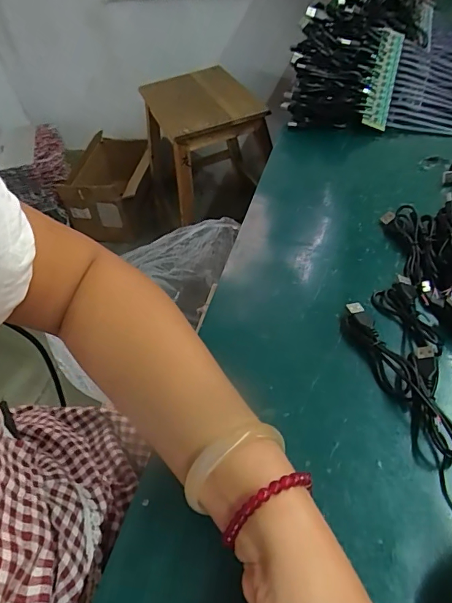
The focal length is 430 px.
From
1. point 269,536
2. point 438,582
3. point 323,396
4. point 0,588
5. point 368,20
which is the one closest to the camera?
point 269,536

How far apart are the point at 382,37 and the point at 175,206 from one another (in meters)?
0.96

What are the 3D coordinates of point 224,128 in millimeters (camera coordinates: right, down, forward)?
(-5, -423, 1053)

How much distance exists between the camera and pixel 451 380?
32.5 cm

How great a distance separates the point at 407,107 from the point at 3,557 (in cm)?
62.7

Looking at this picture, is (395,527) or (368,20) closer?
(395,527)

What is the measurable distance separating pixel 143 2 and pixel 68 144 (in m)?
0.68

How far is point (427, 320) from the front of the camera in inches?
13.83

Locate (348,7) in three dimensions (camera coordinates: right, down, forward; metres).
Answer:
(0.170, -0.409, 0.597)

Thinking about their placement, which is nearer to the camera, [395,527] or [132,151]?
[395,527]

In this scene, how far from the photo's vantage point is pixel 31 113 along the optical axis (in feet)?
5.44

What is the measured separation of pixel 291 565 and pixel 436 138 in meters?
0.53

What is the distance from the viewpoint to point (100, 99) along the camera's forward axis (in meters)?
1.57

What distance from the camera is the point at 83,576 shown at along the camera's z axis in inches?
11.57

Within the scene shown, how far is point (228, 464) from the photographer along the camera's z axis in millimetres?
212

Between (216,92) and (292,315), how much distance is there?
988mm

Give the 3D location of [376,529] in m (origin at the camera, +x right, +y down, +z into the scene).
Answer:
(0.091, 0.138, 0.261)

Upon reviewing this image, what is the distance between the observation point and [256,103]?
1101mm

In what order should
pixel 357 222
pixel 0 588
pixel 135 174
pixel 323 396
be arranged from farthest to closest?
pixel 135 174 > pixel 357 222 > pixel 323 396 > pixel 0 588

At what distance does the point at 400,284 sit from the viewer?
1.242 ft

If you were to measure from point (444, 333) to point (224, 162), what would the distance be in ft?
4.25

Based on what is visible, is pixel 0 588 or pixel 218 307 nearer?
pixel 0 588

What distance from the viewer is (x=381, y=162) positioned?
51.8 cm
